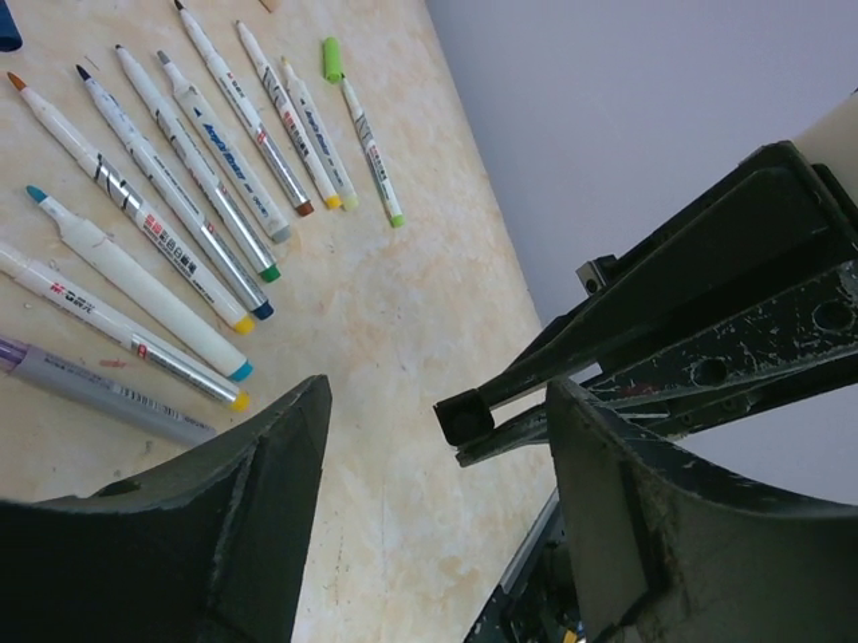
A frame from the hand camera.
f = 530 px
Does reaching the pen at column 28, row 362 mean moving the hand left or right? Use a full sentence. To bring the tool in line with the pen at column 28, row 362, nudge it left.
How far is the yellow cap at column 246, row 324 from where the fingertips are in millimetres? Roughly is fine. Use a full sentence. The yellow cap at column 246, row 324 lies roughly 141 mm from the fingertips.
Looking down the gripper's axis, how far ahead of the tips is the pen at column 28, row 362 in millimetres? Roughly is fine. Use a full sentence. For the fingertips to be even with the pen at column 28, row 362, the arm must advance 16 mm.
